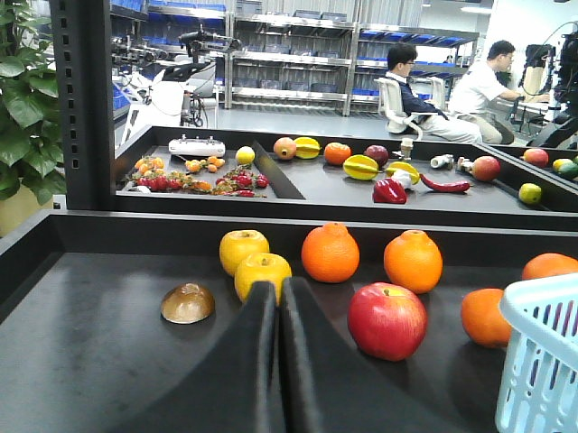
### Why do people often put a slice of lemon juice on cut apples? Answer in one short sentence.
Lemon juice helps keep the cut apple from turning brown.

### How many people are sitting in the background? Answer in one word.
Two

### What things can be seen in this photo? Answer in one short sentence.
There are yellow, orange and red fruits, a small brown round object, a pale slatted basket, a tray of small colourful items, a leafy plant, metal shelves and people sitting in the background.

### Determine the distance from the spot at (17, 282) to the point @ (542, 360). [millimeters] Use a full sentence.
Measured in 3D, the distance from the spot at (17, 282) to the point @ (542, 360) is 641 millimeters.

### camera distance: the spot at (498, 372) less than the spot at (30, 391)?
No.

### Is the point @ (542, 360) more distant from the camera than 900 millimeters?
No.

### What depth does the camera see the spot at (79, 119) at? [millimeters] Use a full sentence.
The distance from the camera to the spot at (79, 119) is 737 millimeters.

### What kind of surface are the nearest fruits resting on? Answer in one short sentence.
They are resting on a flat, dark surface with a raised black edge.

